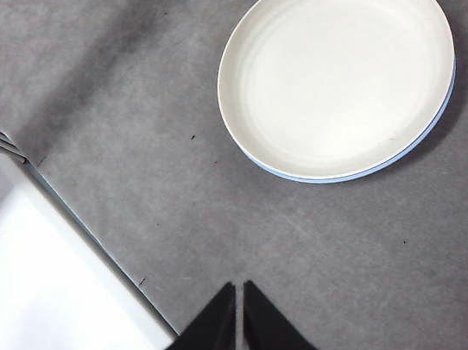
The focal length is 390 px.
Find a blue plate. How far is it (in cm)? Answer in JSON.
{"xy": [438, 112], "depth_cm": 29.9}
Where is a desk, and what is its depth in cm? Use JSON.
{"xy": [369, 279], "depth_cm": 30.9}
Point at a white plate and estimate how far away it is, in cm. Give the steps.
Location: (334, 83)
Edge pixels: (217, 89), (452, 89)
Size in pixels = 452 - 217 = 235 px
Real size ~ 20.3 cm
Distance = focal length * real size / size in pixels = 390 * 20.3 / 235 = 33.7 cm
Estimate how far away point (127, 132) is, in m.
0.444
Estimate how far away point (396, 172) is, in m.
0.325
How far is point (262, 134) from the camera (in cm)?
36.9
